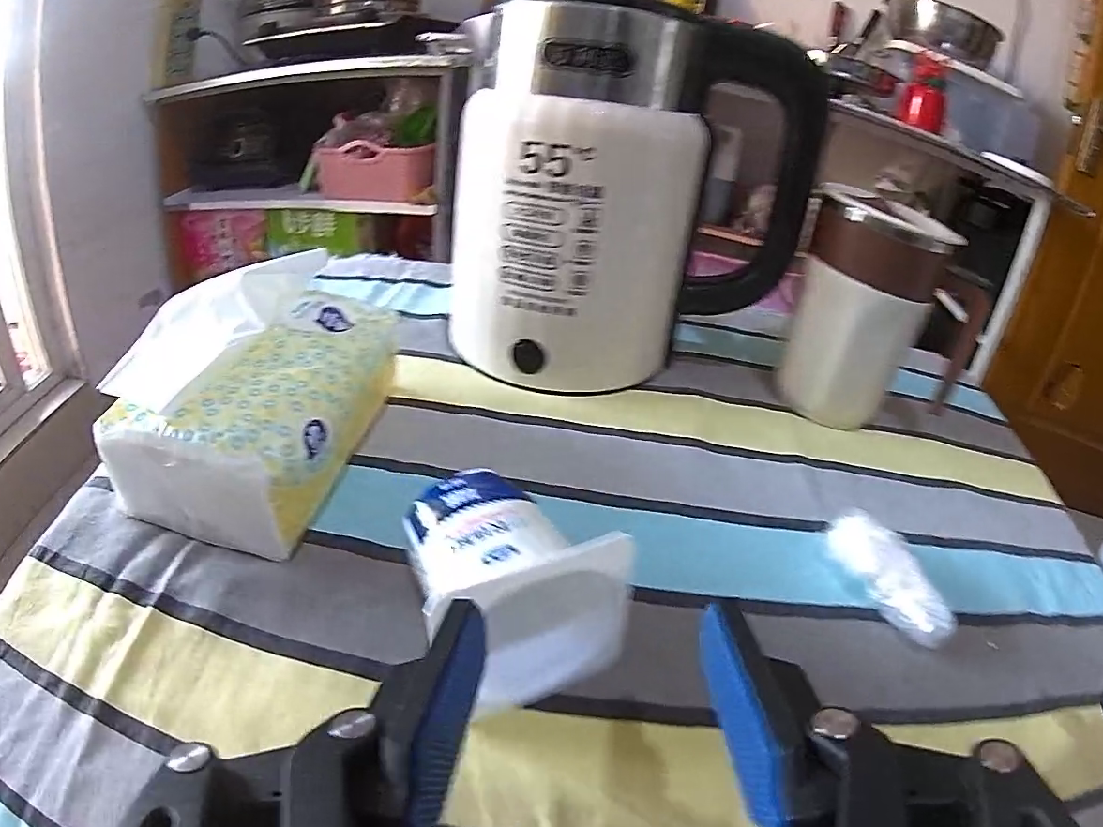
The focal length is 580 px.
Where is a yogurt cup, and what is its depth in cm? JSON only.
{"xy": [555, 600], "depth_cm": 15.9}
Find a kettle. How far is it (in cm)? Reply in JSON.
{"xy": [581, 130], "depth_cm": 23.7}
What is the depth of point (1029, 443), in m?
1.12
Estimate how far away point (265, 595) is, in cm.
18.7
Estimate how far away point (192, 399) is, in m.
0.18
